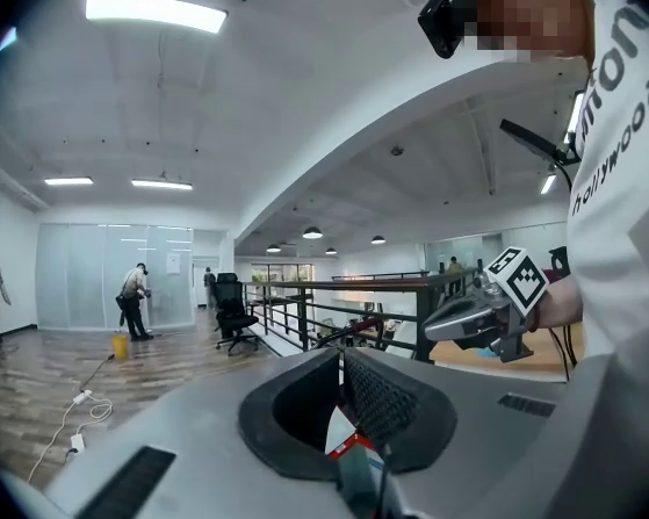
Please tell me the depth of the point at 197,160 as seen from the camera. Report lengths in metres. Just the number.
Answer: 3.29
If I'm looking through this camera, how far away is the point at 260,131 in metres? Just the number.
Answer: 2.76
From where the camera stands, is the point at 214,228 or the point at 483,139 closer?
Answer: point at 483,139
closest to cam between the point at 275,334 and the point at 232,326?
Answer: point at 232,326
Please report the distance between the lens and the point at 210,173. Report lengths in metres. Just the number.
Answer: 3.80
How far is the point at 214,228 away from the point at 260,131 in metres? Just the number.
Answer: 2.76
